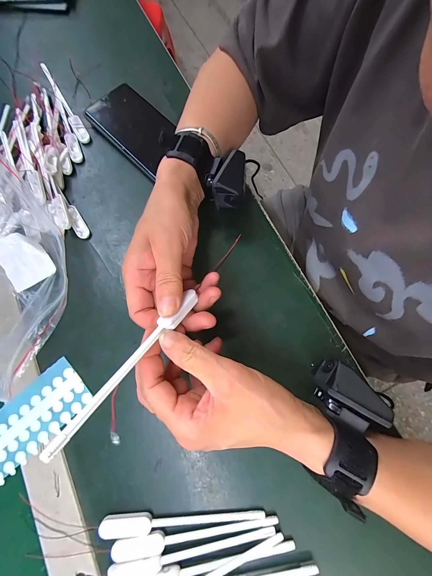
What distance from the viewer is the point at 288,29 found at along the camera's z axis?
0.785 feet

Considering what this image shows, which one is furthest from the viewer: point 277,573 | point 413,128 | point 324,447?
point 277,573

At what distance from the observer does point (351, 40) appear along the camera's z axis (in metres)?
0.219

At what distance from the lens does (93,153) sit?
13.36 inches

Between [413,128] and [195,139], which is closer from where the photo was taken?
[413,128]

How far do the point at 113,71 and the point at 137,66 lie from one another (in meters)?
0.033

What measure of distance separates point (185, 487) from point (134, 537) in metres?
0.056

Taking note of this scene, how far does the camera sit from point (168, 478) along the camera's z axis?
0.809ft

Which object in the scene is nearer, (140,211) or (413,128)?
(413,128)

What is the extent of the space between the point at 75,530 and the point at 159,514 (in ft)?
0.245

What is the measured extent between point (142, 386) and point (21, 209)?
26.3 centimetres

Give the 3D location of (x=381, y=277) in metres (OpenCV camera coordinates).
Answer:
(0.160, -0.010, 0.250)

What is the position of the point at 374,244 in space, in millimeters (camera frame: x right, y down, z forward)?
(150, -42, 246)

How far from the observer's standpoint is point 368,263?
25.7cm

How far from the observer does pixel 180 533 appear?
23.2 cm

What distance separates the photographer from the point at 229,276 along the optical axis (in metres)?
0.304

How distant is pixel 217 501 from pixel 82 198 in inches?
14.25

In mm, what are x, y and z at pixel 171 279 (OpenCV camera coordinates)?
(-35, -7, 207)

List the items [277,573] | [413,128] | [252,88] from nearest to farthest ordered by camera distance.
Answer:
[413,128], [277,573], [252,88]

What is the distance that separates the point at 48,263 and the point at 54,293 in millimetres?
38

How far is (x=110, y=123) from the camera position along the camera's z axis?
0.332 m

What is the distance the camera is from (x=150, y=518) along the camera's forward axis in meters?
0.234

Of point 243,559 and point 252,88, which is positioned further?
point 252,88
